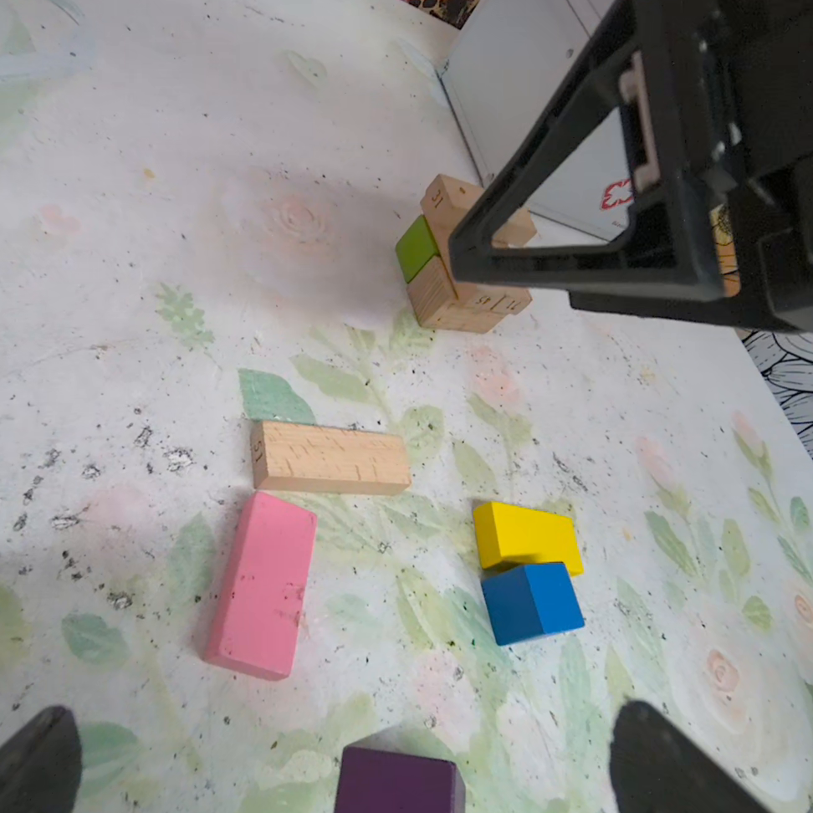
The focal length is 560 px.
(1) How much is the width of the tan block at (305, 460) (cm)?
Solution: 2.7 cm.
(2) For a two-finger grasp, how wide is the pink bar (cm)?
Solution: 3.0 cm.
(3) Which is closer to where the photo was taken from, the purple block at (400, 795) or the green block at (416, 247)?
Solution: The purple block.
